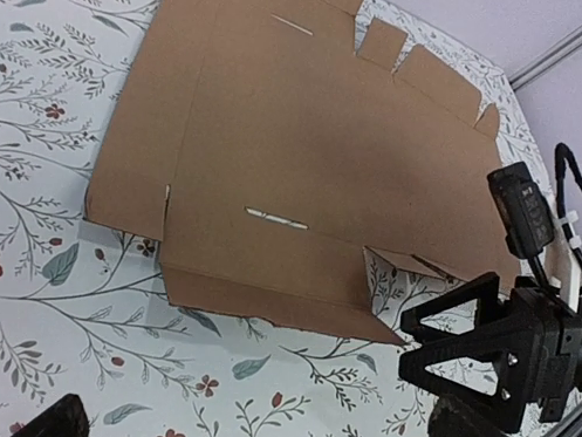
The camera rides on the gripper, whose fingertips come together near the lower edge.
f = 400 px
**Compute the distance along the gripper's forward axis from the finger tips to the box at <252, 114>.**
29.8 cm

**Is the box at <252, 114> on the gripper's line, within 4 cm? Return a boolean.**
true

